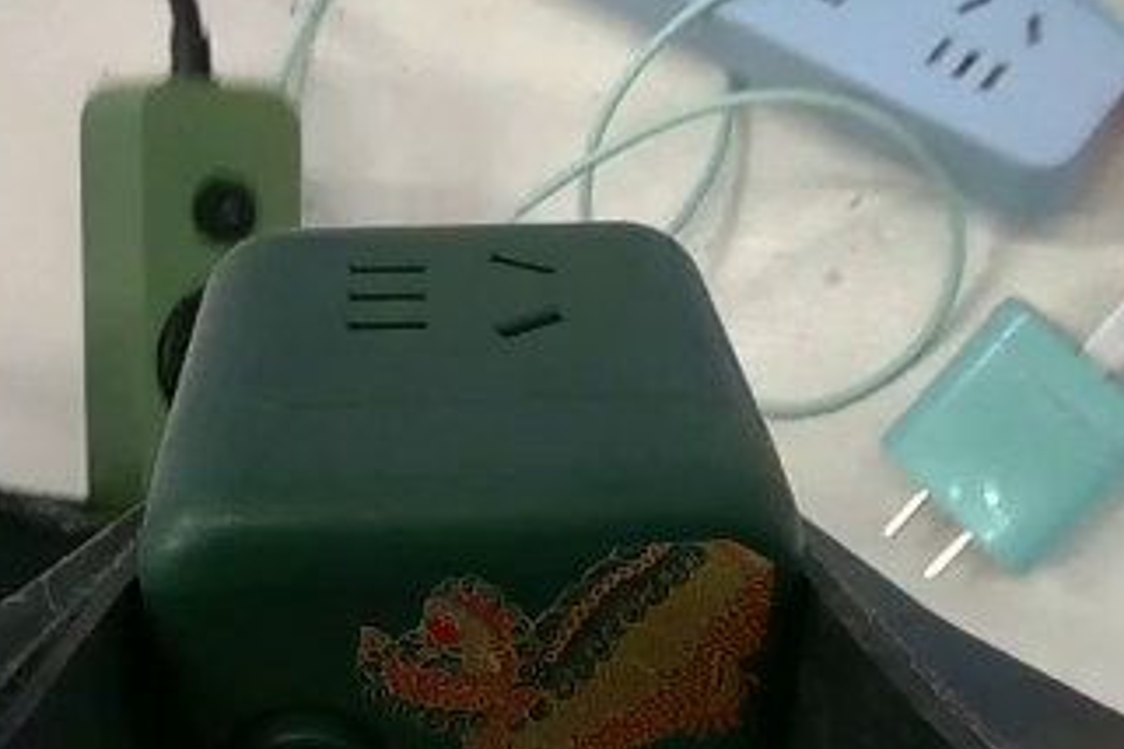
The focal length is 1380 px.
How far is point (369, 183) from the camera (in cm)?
40.0
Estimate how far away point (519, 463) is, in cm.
11.2
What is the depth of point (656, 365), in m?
0.128
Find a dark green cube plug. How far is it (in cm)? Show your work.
Pixel: (470, 533)
Opposite edges: (145, 595), (796, 576)
Apparent size = √((796 − 145)² + (595 − 576)²) = 651 px
Real size ≈ 5.3 cm
Depth = focal length × real size / apparent size = 1380 × 5.3 / 651 = 11.2 cm
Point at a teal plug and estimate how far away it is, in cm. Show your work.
Pixel: (1024, 442)
Opposite edges: (928, 390), (1079, 525)
Apparent size = √((1079 − 928)² + (525 − 390)²) = 203 px
Real size ≈ 4.0 cm
Depth = focal length × real size / apparent size = 1380 × 4.0 / 203 = 27.2 cm
